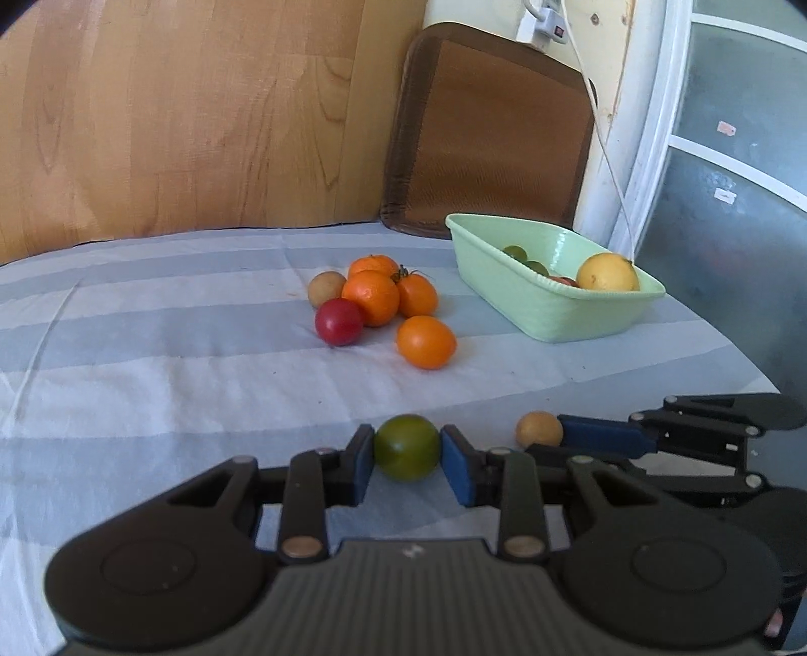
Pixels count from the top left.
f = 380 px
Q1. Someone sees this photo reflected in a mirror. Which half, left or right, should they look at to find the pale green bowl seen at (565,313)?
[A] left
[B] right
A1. A

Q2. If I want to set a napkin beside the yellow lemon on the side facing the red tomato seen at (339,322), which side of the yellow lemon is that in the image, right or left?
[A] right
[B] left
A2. B

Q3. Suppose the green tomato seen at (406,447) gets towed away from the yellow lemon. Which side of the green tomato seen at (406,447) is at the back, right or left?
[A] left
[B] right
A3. B

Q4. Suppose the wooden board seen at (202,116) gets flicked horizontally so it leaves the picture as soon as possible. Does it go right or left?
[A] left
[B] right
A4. A

